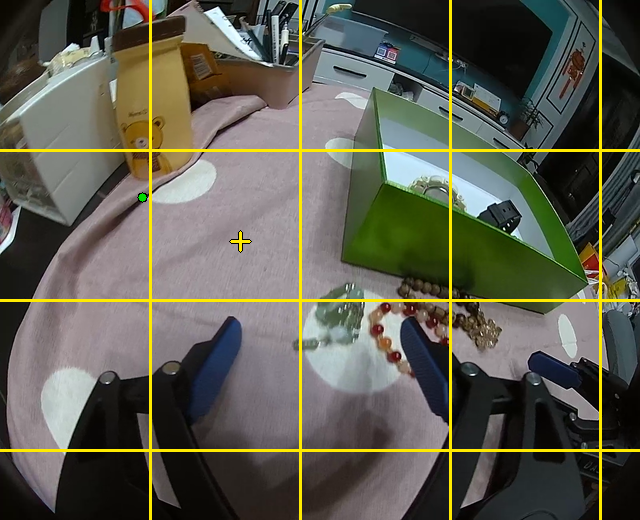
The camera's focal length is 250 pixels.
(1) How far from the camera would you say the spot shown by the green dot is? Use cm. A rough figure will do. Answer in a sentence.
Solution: The spot shown by the green dot lies at roughly 16 cm from the camera.
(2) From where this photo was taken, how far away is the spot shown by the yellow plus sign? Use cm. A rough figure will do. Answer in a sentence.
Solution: The spot shown by the yellow plus sign has a depth from the camera of 16 cm.
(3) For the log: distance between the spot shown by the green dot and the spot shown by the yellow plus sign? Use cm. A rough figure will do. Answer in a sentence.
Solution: Measured point to point, the spot shown by the green dot and the spot shown by the yellow plus sign are 10 cm apart.
